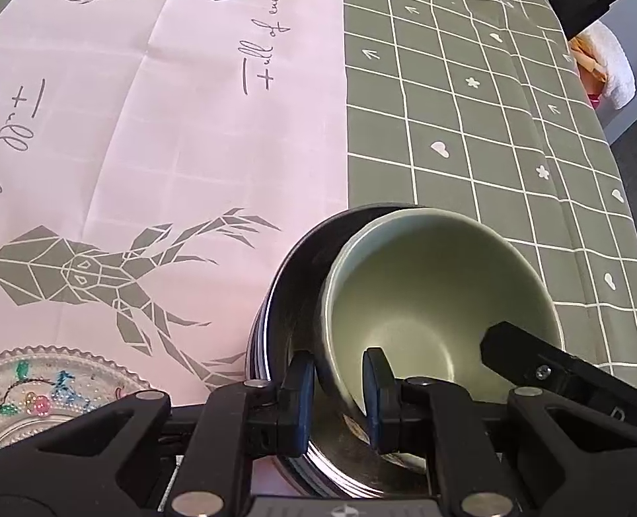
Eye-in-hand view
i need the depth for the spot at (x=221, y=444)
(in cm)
7.7 centimetres

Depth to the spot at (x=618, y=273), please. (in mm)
356 millimetres

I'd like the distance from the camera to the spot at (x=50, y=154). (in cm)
26.6 centimetres

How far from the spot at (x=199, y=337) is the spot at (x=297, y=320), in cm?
9.9 centimetres

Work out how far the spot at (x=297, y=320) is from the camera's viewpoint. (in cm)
16.4 centimetres

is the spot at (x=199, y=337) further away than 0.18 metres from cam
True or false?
true

